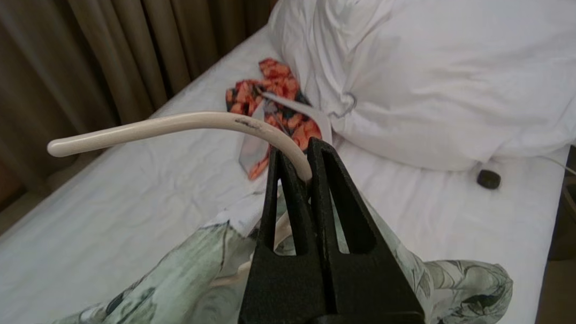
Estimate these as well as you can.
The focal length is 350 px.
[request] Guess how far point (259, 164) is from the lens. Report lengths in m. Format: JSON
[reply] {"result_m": 1.01}
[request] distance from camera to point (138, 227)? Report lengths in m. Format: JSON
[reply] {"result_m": 0.89}
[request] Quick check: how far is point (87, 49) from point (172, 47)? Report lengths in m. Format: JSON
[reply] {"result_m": 0.40}
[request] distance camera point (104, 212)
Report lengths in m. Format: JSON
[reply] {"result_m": 0.92}
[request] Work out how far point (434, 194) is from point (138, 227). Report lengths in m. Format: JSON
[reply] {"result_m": 0.81}
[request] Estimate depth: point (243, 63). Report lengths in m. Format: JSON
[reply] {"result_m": 1.30}
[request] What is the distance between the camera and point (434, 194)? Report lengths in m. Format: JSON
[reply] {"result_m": 0.97}
